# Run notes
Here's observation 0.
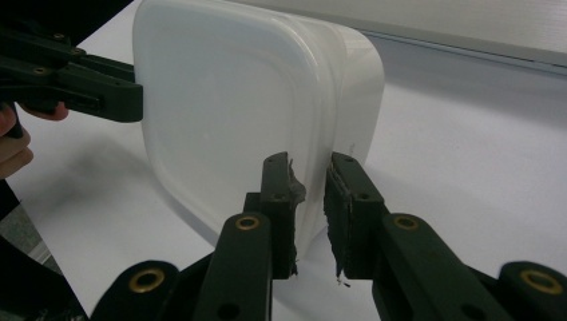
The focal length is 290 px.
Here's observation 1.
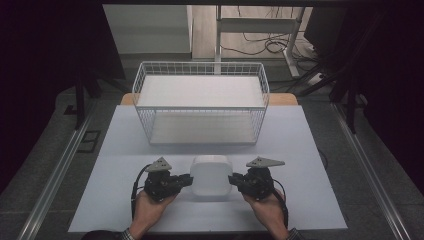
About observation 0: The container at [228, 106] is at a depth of 129 millimeters.
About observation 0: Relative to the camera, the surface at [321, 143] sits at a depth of 96 millimeters.
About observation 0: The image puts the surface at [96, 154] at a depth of 273 millimeters.
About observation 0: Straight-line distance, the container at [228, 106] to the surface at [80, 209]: 196 millimeters.
